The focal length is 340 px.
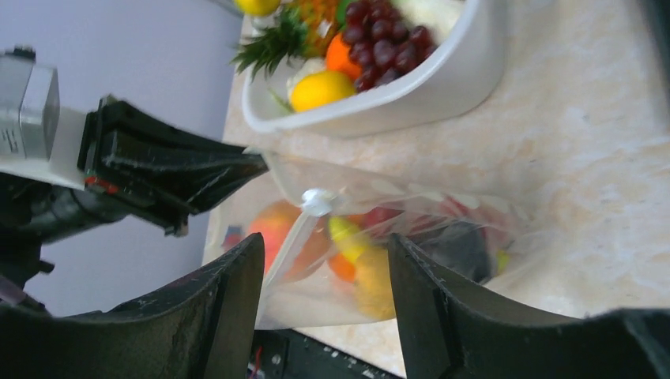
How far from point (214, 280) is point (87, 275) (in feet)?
2.558

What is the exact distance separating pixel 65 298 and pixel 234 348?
2.536 feet

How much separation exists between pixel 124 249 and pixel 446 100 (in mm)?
727

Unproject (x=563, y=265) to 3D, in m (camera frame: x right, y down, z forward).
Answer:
(0.216, 0.070, 0.320)

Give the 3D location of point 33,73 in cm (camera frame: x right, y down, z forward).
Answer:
(-16.0, -6.3, 17.9)

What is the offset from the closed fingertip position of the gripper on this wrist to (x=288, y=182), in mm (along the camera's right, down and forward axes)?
(-24, -26, 59)

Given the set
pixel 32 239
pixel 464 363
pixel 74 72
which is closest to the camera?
pixel 464 363

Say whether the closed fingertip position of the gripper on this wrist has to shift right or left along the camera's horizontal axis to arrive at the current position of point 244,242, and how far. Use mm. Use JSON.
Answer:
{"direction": "left", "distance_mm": 30}

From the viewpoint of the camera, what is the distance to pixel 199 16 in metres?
0.851

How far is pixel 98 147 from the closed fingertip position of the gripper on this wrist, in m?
0.171

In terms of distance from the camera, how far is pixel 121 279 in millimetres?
736

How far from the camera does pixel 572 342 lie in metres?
0.041

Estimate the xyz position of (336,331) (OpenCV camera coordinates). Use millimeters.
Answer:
(1, 201, 492)

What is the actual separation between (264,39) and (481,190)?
34.6 cm

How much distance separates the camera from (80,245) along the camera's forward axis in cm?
68.2

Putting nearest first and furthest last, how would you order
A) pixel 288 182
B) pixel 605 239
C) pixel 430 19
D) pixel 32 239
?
pixel 288 182 < pixel 32 239 < pixel 605 239 < pixel 430 19

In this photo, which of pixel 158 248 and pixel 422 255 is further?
pixel 158 248

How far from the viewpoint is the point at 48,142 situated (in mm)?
195

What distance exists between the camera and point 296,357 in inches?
21.03

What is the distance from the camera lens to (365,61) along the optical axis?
0.359m

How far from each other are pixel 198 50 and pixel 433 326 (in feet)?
3.068

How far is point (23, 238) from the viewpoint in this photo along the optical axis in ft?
0.858

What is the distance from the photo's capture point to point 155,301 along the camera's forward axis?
75 millimetres

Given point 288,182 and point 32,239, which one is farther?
point 32,239

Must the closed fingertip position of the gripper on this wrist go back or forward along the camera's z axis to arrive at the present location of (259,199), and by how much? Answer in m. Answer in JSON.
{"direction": "forward", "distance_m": 0.162}

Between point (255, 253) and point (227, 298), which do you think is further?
point (255, 253)

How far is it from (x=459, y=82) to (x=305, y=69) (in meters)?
0.236
